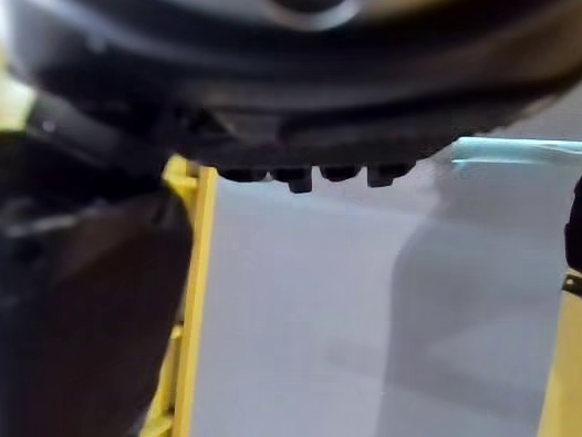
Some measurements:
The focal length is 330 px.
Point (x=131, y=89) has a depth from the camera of 43 mm.
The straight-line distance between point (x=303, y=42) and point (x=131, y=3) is 20 mm.
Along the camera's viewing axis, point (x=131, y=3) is 38 mm out.
